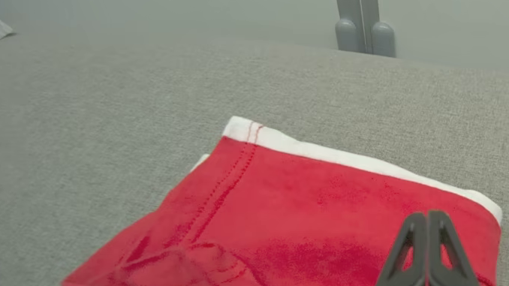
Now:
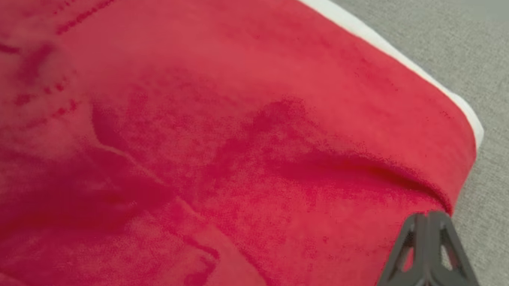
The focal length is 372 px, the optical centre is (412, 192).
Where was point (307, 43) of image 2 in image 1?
[350, 196]
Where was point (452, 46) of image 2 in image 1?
[453, 125]
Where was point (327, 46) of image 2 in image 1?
[365, 194]
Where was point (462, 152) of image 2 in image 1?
[488, 235]
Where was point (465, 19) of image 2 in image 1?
[457, 94]
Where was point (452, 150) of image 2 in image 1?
[479, 240]
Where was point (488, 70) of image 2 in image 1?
[489, 136]
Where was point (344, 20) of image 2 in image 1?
[371, 168]
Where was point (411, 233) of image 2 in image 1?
on the gripper
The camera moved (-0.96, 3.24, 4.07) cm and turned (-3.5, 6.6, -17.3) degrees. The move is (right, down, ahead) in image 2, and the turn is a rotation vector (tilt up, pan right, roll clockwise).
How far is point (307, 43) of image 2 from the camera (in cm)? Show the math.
In image 1: (350, 196)
Lens distortion: small
With the camera's turn undone = (350, 196) rotated by (3.5, -6.6, 17.3) degrees = (310, 148)
Shift in y = 148 − 43 = 105 px
Pixels from centre = 148 − 192 = -44 px
Depth = (focal length × move down − pixels from centre × move ahead) / shift = (372 × 3.24 − (-44) × 4.07) / 105 = (1205.28 − (-179.08)) / 105 = 1384.36 / 105 = 13.2 cm
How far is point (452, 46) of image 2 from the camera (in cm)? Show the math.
In image 1: (453, 125)
Lens distortion: small
With the camera's turn undone = (453, 125) rotated by (3.5, -6.6, 17.3) degrees = (432, 111)
Shift in y = 111 − 46 = 65 px
Pixels from centre = 111 − 192 = -81 px
Depth = (focal length × move down − pixels from centre × move ahead) / shift = (372 × 3.24 − (-81) × 4.07) / 65 = (1205.28 − (-329.67)) / 65 = 1534.95 / 65 = 23.6 cm
